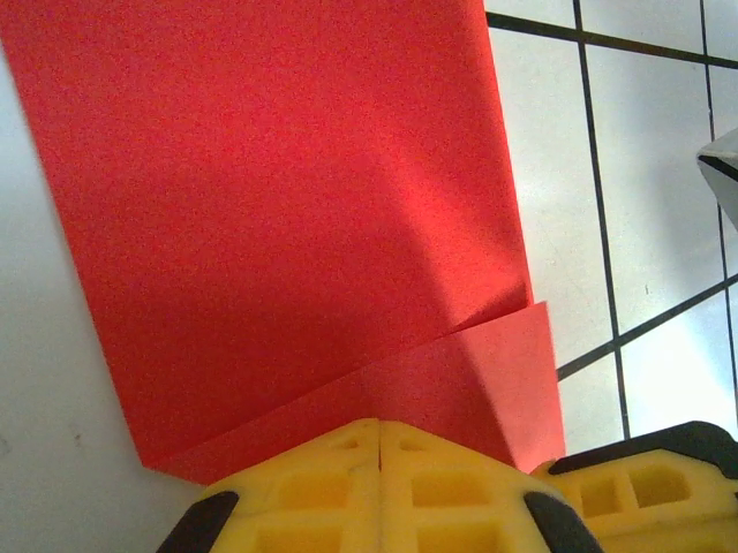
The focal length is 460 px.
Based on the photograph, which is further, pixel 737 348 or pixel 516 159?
pixel 737 348

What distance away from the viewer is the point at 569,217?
13.7 centimetres

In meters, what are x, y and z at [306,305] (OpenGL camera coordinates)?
(-0.011, -0.005, -0.086)

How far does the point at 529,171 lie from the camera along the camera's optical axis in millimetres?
127

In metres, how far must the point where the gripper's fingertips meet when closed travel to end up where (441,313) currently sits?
0.033

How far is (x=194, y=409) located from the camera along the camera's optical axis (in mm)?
74

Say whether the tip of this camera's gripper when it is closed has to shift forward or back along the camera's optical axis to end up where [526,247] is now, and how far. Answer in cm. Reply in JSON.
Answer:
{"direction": "forward", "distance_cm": 3.2}

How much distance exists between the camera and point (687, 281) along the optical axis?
18.4 centimetres

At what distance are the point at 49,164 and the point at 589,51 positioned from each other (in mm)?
153

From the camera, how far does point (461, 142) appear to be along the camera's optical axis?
0.364 ft

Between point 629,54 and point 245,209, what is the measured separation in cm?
15.4

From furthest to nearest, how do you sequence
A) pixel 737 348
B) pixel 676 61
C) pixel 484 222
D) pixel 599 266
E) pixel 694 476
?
pixel 737 348
pixel 676 61
pixel 599 266
pixel 484 222
pixel 694 476

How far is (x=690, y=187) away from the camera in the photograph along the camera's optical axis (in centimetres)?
18.7

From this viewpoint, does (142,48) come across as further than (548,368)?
No

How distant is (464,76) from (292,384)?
0.083 m

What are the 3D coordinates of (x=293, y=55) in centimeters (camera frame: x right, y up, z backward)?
(-1.4, 4.2, -8.6)

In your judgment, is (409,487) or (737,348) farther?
(737,348)

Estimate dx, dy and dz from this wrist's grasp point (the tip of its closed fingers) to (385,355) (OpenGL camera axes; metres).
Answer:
(0.003, 0.018, -0.003)

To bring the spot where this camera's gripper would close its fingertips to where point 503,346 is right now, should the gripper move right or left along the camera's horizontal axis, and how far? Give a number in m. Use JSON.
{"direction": "right", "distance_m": 0.034}

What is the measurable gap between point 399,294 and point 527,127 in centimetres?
6.5

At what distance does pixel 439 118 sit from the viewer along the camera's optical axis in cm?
10.7

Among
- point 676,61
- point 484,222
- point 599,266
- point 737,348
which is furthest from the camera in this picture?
point 737,348

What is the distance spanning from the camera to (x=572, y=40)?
140 millimetres

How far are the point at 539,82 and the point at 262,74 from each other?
0.280 ft

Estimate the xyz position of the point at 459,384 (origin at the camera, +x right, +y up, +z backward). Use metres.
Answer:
(0.022, -0.025, -0.109)

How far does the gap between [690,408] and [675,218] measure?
0.078 metres

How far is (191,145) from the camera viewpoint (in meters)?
0.076
